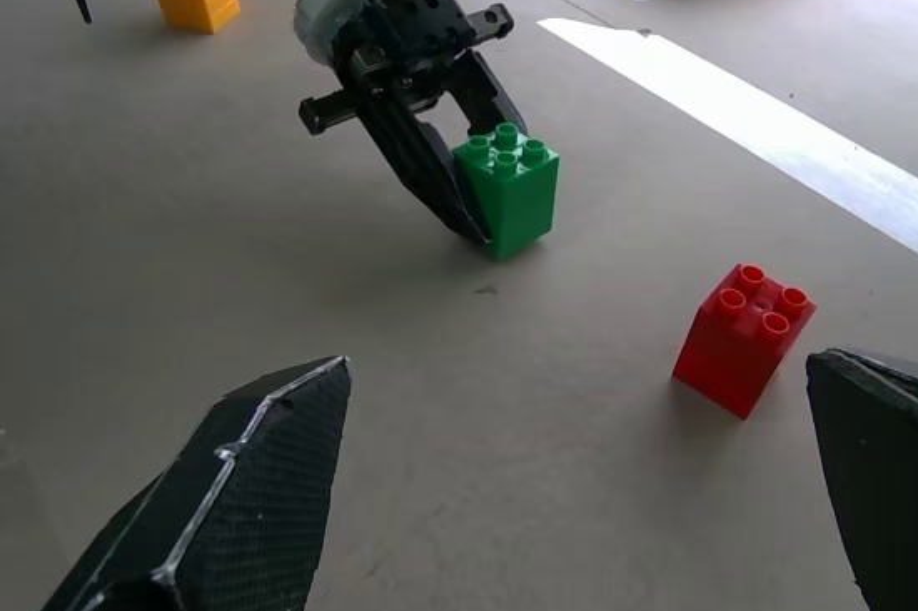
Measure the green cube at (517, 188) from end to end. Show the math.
Actual size ≈ 4.8 cm
Edge pixels: (496, 127), (536, 239)
Size in the image = √((536 − 496)² + (239 − 127)²) = 119 px
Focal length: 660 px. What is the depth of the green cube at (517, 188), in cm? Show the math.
Depth = focal length × actual size / size in the image = 660 × 4.8 / 119 = 26.6 cm
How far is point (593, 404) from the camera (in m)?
0.224
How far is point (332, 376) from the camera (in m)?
0.093
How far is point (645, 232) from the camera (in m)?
0.284
